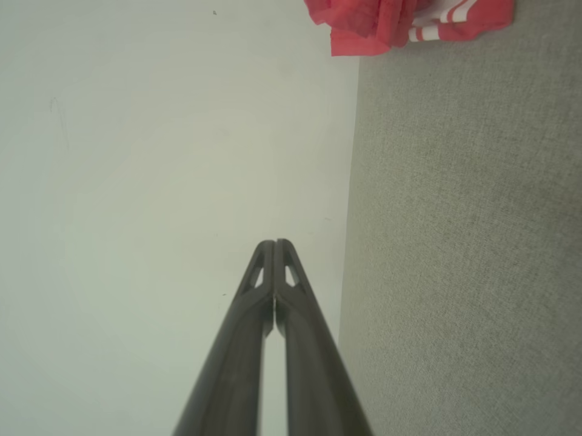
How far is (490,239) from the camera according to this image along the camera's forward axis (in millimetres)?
173

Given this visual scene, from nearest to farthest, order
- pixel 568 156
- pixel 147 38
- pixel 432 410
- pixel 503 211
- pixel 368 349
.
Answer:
1. pixel 568 156
2. pixel 503 211
3. pixel 432 410
4. pixel 368 349
5. pixel 147 38

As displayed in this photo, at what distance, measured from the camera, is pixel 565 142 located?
133 millimetres

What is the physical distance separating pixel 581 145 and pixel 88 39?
68.0 centimetres

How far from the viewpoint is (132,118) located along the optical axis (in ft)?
1.849

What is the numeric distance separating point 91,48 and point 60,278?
1.574 feet

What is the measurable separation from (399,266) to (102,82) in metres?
0.594

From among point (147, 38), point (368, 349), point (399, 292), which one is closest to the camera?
point (399, 292)

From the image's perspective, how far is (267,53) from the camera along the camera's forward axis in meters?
0.544

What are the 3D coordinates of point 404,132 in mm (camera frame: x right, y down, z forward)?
(103, -77, 278)

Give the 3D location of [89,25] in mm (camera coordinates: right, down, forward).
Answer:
(-347, -331, 515)

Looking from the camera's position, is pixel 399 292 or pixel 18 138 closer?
pixel 399 292

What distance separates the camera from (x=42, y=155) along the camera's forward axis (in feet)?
1.864

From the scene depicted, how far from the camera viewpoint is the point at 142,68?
540 millimetres

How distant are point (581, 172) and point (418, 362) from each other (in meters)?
0.181

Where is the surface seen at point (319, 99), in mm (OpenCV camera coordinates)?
(53, -219, 569)

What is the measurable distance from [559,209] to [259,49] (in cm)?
53.2

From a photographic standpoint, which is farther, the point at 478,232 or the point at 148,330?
the point at 148,330

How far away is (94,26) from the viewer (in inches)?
20.32

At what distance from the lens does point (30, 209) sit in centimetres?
59.3

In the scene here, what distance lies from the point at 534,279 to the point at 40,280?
2.816 ft

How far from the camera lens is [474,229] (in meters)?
0.185

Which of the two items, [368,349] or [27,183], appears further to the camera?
[27,183]
